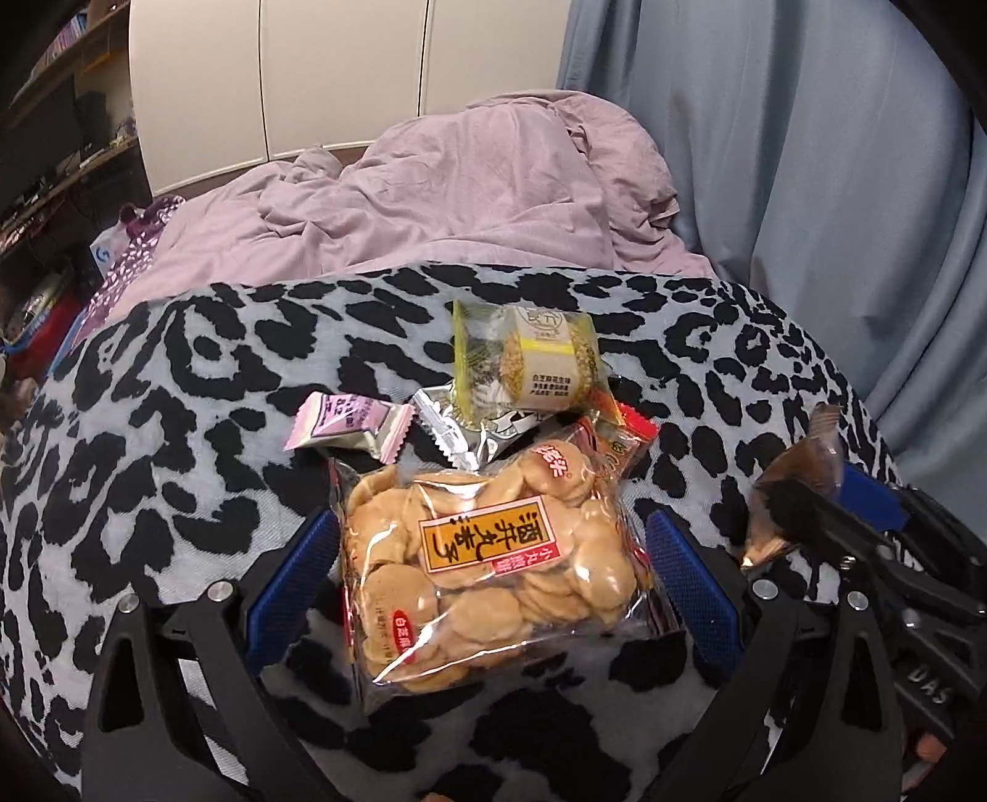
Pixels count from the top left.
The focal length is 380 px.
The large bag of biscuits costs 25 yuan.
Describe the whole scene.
Several wrapped snacks are gathered on an animal-print cover on a bed, with gripper jaws on either side of the biggest bag. Crumpled bedding lies behind them, in front of pale panels. A long curtain hangs on the right and cluttered shelves stand on the left.
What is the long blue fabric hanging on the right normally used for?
Blocking light and giving privacy
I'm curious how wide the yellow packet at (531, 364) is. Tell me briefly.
About 5.7 cm across.
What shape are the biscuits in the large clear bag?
They are small, round and fairly flat.
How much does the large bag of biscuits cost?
The large bag of biscuits costs 25 yuan.
